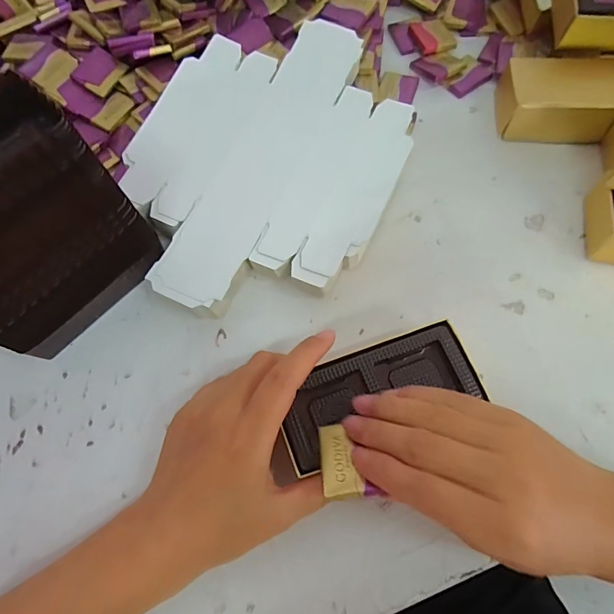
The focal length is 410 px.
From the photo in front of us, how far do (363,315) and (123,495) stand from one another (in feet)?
0.616

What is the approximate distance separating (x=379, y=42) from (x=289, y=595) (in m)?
0.427

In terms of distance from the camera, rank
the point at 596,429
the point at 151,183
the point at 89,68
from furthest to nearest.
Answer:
1. the point at 89,68
2. the point at 151,183
3. the point at 596,429

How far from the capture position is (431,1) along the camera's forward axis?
38.6 cm

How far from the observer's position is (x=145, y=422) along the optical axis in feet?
0.856

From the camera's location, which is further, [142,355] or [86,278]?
[142,355]

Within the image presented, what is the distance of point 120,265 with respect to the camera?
26.9 centimetres

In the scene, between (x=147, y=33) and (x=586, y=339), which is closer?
(x=586, y=339)

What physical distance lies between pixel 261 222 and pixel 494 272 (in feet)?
0.553

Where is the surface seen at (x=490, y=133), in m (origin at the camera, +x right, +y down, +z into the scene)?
(0.151, -0.143, 0.339)

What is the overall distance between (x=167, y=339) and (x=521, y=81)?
12.99 inches

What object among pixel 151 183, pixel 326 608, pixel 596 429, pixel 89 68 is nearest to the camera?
pixel 326 608

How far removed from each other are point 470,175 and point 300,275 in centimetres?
16.5

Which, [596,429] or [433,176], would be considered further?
[433,176]

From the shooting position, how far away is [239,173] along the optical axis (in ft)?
0.998

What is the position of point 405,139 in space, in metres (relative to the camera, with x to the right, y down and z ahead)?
(0.072, -0.124, 0.303)

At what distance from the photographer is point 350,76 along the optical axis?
0.336 m

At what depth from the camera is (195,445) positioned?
20.8 centimetres

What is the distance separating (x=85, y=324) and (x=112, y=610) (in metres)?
0.173

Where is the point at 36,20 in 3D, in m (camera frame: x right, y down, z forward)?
(-0.246, -0.261, 0.374)

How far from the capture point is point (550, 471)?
17.6 centimetres

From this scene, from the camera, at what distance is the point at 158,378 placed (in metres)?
0.272

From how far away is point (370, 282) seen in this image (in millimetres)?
291
